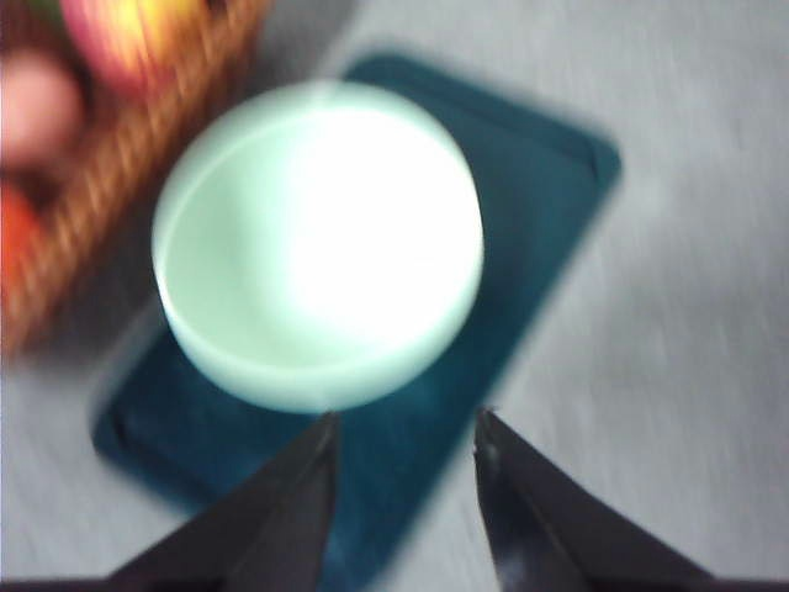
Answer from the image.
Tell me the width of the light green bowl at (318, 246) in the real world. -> 12.9 centimetres
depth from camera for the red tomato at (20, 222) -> 26.1 centimetres
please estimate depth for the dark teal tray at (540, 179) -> 27.9 centimetres
